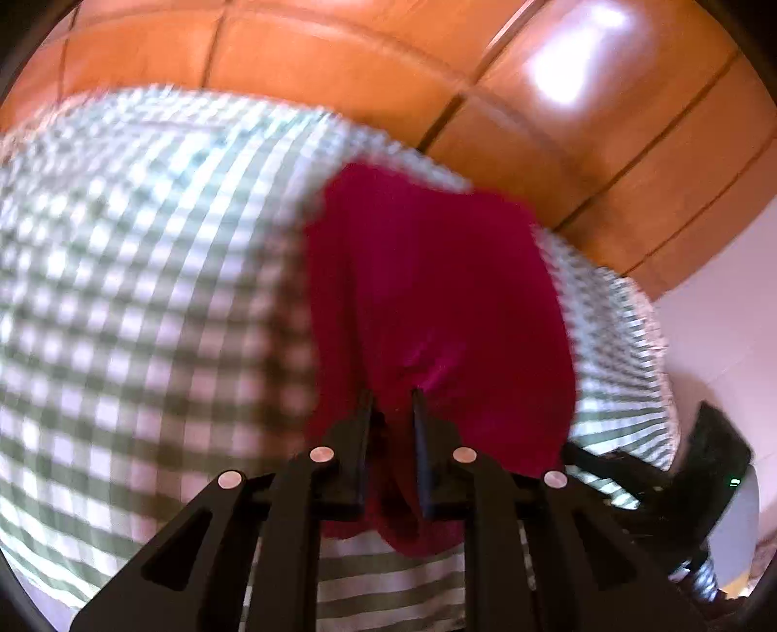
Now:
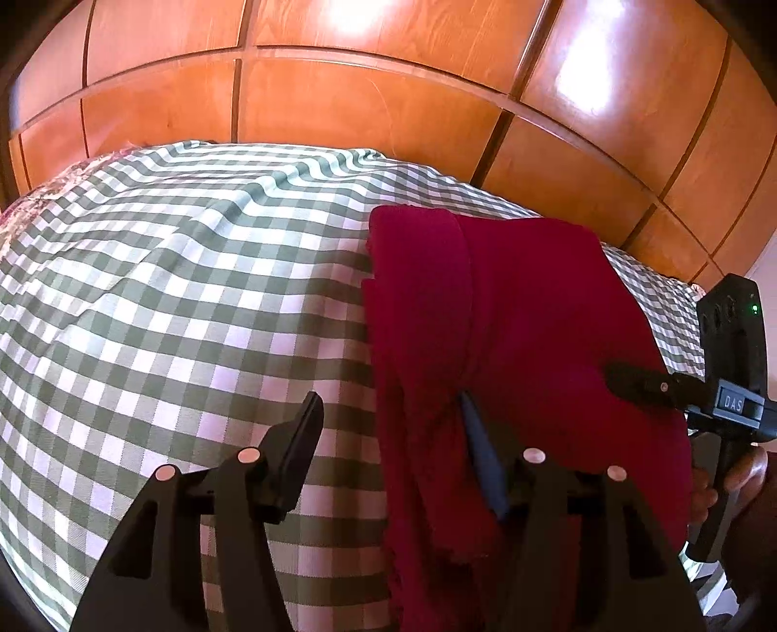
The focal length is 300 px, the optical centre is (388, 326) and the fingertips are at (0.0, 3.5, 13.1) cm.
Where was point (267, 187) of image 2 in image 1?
[230, 137]
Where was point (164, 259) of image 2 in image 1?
[135, 196]
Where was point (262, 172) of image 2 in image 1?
[227, 122]
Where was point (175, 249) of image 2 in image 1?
[145, 188]
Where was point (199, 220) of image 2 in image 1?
[168, 163]
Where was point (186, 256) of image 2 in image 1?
[154, 195]
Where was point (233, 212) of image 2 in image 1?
[198, 157]
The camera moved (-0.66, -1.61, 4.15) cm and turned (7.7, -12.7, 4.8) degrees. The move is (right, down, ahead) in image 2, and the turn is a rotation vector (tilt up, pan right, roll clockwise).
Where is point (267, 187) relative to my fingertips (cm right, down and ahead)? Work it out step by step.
Same point in image 1: (230, 137)
Lens distortion: too large to triangulate
Depth by eye ≈ 22.6 cm
Right of the camera ≈ -10.6 cm
Down from the camera ≈ -12.1 cm
Offset = (right, down, depth) − fingertips = (-10.6, -12.1, 22.6) − (0.0, 3.5, 13.1) = (-10.6, -15.6, 9.5) cm
If I closed now, would that point be between the fingertips? no
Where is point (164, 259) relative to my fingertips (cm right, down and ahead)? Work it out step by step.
Same point in image 1: (135, 196)
Lens distortion: too large to triangulate
Depth by eye ≈ 15.8 cm
Right of the camera ≈ -15.3 cm
Down from the camera ≈ -4.6 cm
Offset = (right, down, depth) − fingertips = (-15.3, -4.6, 15.8) − (0.0, 3.5, 13.1) = (-15.3, -8.1, 2.7) cm
If I closed now, would that point be between the fingertips? no
